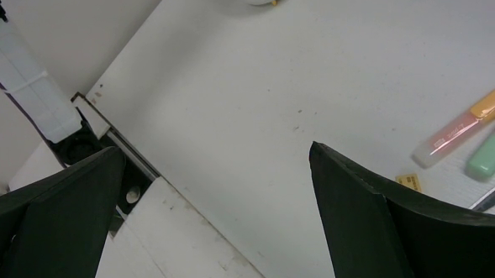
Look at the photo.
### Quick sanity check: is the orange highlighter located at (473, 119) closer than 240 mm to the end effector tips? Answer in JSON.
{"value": false}

